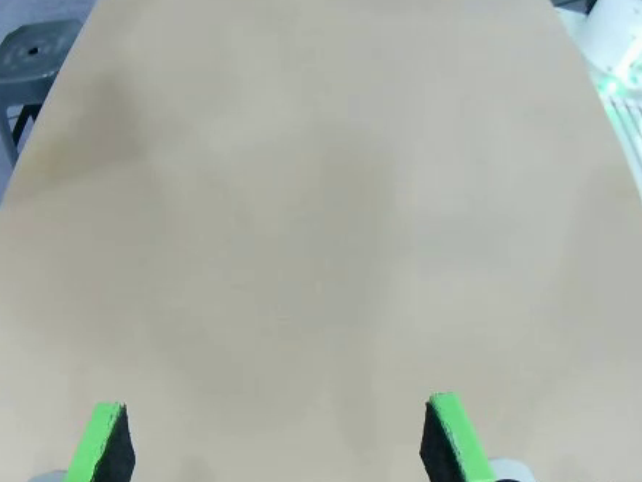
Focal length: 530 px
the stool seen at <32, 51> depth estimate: 121.7 centimetres.
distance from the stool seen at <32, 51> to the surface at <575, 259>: 137.9 centimetres.
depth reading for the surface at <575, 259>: 41.4 centimetres.
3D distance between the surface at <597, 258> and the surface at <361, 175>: 21.8 centimetres.
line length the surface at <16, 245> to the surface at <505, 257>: 39.6 centimetres.
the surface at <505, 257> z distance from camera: 40.8 centimetres.
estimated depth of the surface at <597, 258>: 41.7 centimetres.
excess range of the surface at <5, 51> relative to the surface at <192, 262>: 82.8 centimetres.
